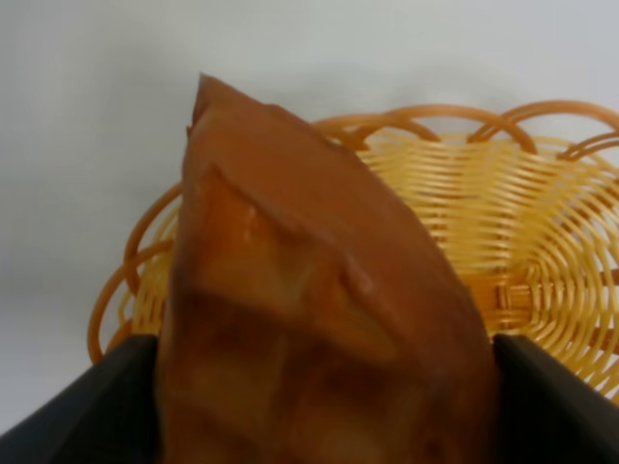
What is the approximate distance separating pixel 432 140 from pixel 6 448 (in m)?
0.12

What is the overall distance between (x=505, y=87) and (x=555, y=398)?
0.445 ft

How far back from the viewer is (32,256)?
187 mm

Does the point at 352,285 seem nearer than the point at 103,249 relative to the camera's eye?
Yes

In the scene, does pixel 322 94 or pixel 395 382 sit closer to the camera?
pixel 395 382

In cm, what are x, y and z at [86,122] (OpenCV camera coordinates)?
(-7.3, -3.6, 19.3)

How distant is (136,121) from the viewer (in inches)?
7.69

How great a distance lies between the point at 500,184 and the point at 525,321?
0.157 feet

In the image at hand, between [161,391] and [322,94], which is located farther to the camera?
[322,94]

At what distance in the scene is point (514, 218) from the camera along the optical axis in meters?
0.18

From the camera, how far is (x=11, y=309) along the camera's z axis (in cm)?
18.4

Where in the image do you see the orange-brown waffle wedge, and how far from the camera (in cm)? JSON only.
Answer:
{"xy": [309, 320], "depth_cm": 10.5}

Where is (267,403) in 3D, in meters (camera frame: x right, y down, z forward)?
(-0.008, 0.031, 0.107)

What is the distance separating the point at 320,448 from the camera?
0.348 ft

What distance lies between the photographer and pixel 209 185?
109mm

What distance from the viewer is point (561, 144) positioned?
6.75 inches

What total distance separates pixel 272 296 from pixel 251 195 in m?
0.02

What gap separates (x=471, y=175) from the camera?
17.0 cm
